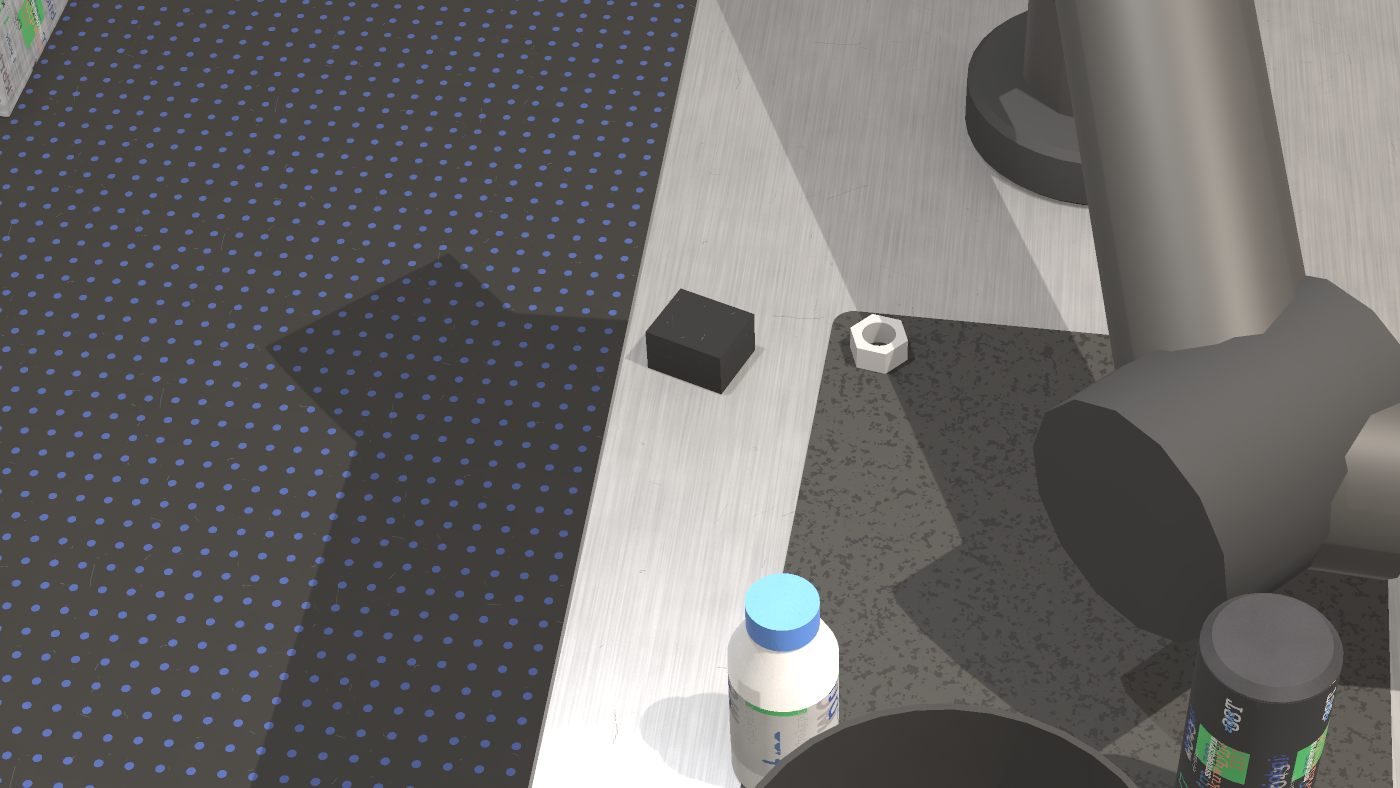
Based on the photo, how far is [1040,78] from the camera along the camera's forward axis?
1.325 meters

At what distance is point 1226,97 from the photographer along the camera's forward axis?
103.5 centimetres

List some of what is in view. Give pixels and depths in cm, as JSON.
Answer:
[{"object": "bottle", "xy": [779, 675], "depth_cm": 100.8}, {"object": "block", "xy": [700, 341], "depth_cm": 122.6}]

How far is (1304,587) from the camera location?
113.5 centimetres

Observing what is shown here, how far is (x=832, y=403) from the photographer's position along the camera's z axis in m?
1.228

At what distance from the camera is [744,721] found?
1.034 meters

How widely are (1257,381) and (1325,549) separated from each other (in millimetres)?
77

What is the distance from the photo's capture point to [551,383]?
233.5 cm

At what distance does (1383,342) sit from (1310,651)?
5.54 inches

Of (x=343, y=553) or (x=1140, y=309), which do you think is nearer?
(x=1140, y=309)

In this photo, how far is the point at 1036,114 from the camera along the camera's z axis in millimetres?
1326

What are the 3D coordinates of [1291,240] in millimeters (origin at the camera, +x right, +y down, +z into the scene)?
(242, -63, 1032)

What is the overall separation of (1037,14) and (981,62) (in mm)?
63

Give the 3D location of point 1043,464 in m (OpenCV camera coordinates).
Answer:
(0.141, 0.029, 1.037)

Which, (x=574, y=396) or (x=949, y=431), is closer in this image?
(x=949, y=431)

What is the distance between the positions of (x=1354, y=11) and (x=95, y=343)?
4.453 feet

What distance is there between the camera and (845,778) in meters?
0.991

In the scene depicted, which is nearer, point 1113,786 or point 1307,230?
point 1113,786
